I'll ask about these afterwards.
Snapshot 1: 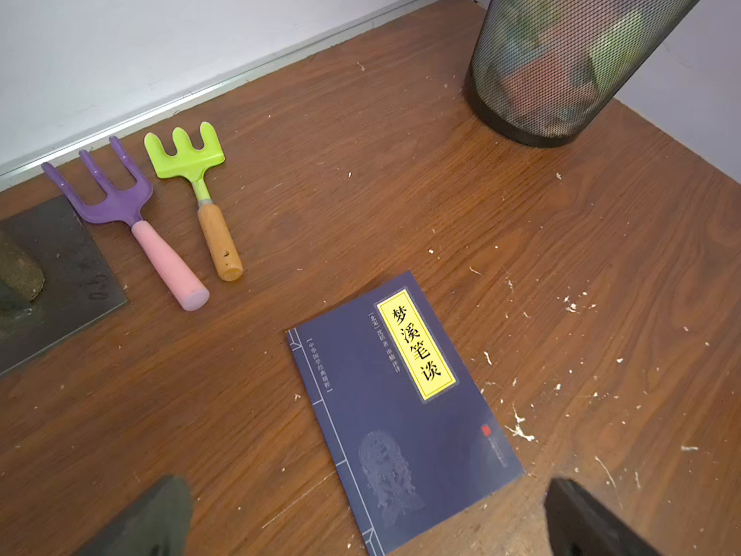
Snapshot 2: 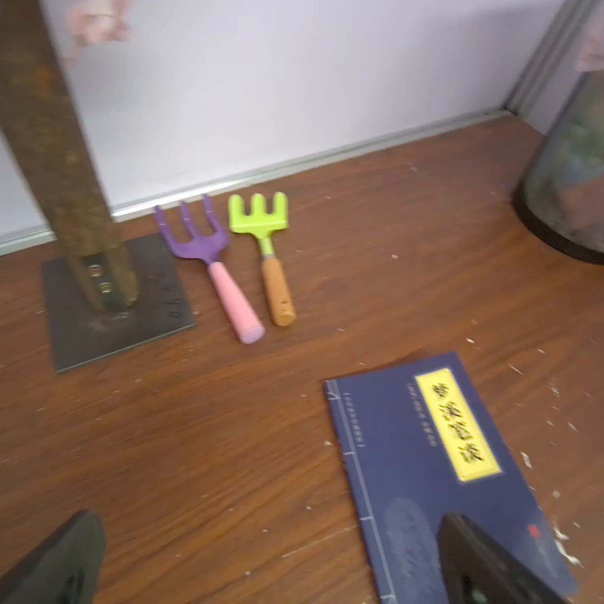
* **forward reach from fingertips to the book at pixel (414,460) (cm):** 15.2
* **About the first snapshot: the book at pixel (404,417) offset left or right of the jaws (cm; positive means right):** 3.1
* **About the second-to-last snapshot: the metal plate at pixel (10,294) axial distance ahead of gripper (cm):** 19.5
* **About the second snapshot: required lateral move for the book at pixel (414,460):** right
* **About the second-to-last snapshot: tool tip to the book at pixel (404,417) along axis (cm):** 16.3
